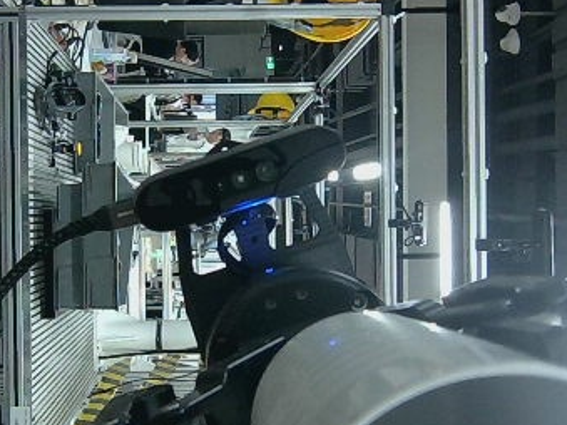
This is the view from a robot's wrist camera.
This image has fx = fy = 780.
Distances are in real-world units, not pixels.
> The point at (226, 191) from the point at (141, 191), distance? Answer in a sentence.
In the real scene, the point at (226, 191) and the point at (141, 191) are separated by 3.3 cm, point to point.
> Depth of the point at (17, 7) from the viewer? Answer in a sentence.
The distance between the lens and the point at (17, 7) is 188.2 cm.
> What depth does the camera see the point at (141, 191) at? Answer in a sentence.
The z-distance from the camera to the point at (141, 191) is 29.5 cm.
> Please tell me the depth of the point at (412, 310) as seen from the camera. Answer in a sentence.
Seen from the camera, the point at (412, 310) lies at a depth of 25.4 cm.
